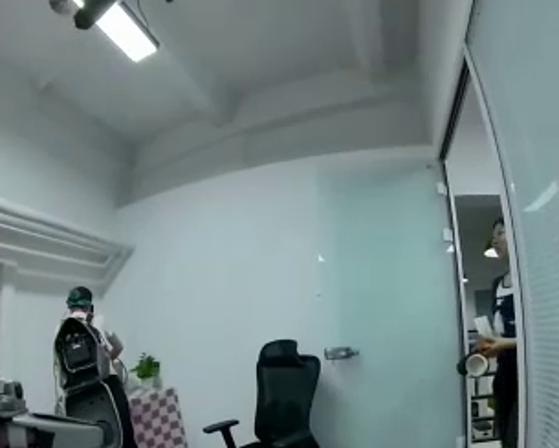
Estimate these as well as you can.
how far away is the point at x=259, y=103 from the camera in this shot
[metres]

3.122 metres

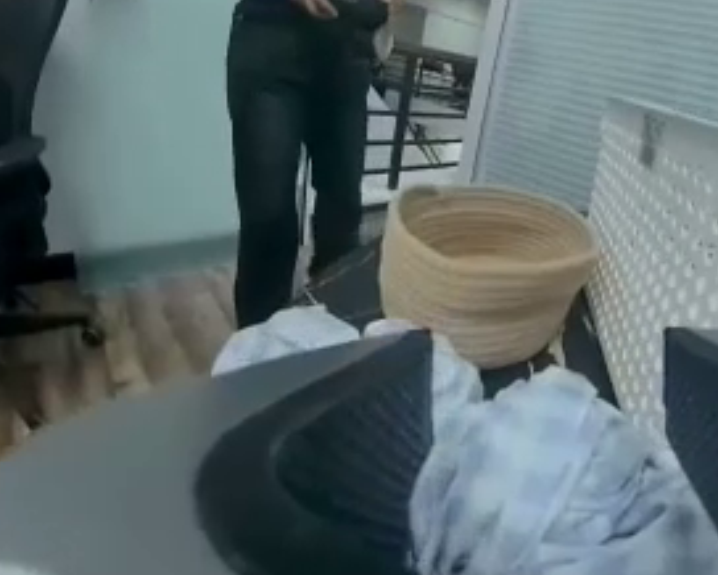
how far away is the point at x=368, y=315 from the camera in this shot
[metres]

0.385 metres

